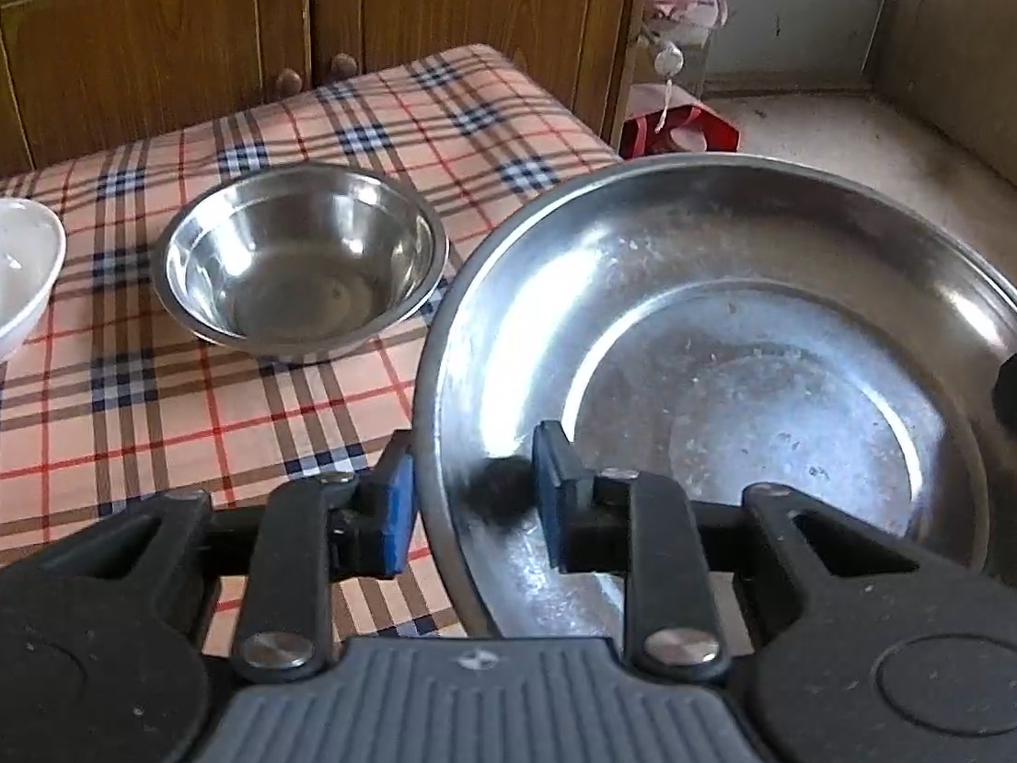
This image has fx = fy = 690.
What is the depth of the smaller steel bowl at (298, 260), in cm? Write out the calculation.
Physical size ≈ 17.0 cm
Edges: (157, 292), (445, 232)
Size in pixels = sqrt((445 - 157)^2 + (292 - 232)^2) = 294 px
Depth = focal length * physical size / size in pixels = 690 * 17.0 / 294 = 39.9 cm
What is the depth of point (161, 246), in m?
0.375
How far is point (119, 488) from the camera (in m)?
0.305
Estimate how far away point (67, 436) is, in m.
0.322
